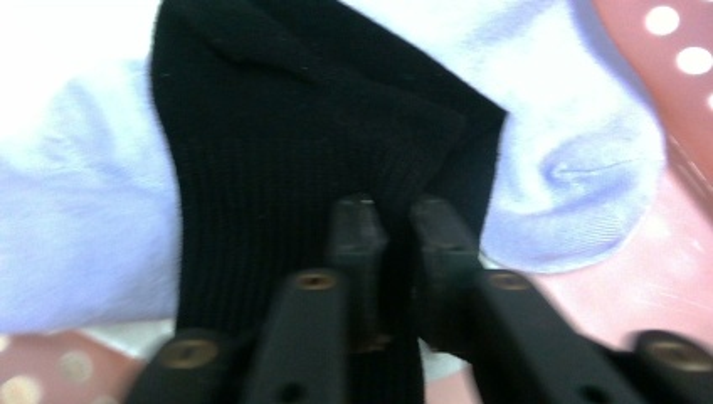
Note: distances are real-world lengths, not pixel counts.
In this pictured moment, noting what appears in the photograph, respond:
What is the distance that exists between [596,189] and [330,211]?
0.086 meters

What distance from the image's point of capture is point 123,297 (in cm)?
9.7

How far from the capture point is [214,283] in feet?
0.296

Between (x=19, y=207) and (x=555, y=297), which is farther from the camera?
(x=555, y=297)

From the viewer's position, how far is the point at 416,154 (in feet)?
0.326

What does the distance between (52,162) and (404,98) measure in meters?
0.102

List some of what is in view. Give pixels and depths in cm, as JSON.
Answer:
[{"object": "pale lilac sock", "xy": [574, 160], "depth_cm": 11.8}, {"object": "black sock", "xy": [278, 152], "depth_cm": 9.7}]

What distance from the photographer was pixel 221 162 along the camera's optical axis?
94 mm

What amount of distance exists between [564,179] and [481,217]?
32 millimetres

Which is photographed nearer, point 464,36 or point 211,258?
point 211,258

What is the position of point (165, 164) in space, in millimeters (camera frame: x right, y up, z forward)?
(-51, 10, 98)

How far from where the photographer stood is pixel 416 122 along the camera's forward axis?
10.1cm

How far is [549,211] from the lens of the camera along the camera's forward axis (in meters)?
0.116

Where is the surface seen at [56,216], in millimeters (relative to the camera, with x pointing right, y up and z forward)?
(-78, -3, 94)

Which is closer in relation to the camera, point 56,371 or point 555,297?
point 56,371

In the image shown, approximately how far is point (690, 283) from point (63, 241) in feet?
0.622

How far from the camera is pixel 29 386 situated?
8.6 cm

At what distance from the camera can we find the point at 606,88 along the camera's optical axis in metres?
0.121
